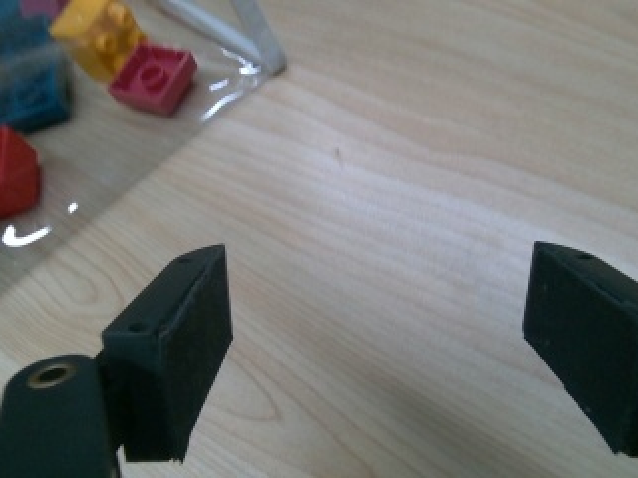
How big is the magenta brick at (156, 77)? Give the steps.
True span ≈ 3.2 cm
Edges: (125, 64), (186, 90)
Span in the image = √((186 - 125)² + (90 - 64)²) = 66 px
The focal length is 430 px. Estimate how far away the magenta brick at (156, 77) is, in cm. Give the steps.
Distance from the camera = focal length × true span / span in the image = 430 × 3.2 / 66 = 20.8 cm
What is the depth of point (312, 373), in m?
0.149
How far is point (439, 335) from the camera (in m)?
0.150
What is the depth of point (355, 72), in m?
0.209
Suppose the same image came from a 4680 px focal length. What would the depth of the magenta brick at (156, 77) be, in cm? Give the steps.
Distance from the camera = focal length × true span / span in the image = 4680 × 3.2 / 66 = 226.9 cm
